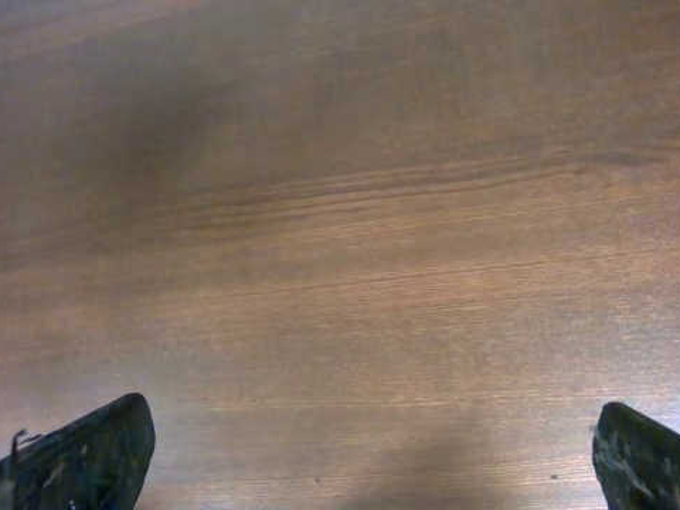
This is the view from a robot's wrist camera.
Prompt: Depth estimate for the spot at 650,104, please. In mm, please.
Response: Roughly 372 mm.

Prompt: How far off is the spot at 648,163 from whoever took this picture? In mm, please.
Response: Around 363 mm.

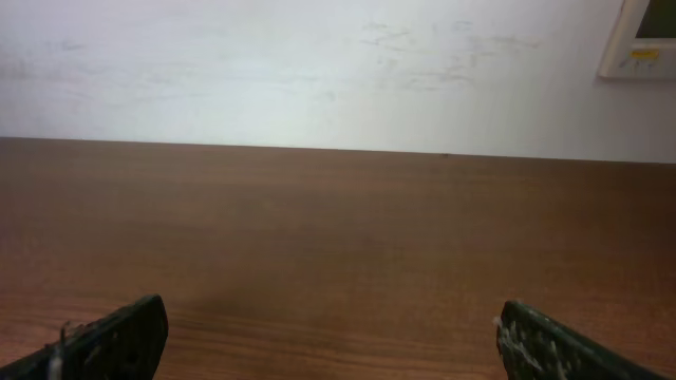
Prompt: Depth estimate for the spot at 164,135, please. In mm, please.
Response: Roughly 662 mm.

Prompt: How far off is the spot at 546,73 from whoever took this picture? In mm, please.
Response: Around 539 mm.

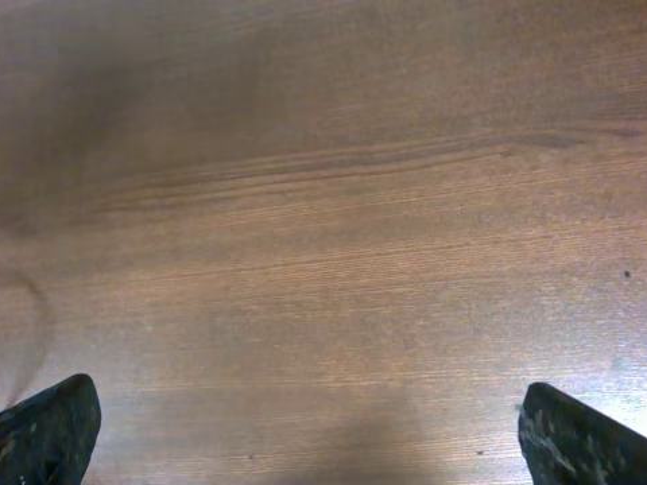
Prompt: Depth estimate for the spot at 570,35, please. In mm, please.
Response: Roughly 387 mm.

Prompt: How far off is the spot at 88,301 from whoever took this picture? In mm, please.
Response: Around 432 mm.

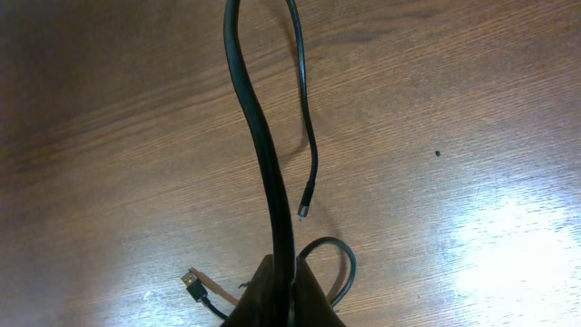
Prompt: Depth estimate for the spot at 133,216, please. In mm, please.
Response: Roughly 327 mm.

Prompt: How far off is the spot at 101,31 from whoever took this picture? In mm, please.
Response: Around 302 mm.

